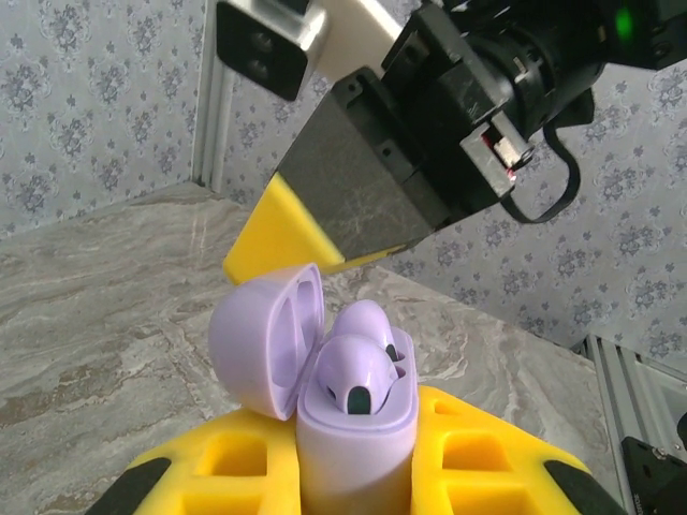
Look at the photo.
camera to the pale lilac wireless earbuds seen at (360, 359) distance pls
No need to be exact.
~3 in.
In this photo, does pixel (329, 121) lie less than 2 in from the point the shot was taken from?
Nope.
Is pixel (664, 409) more than 10 in from where the picture was taken?
Yep.
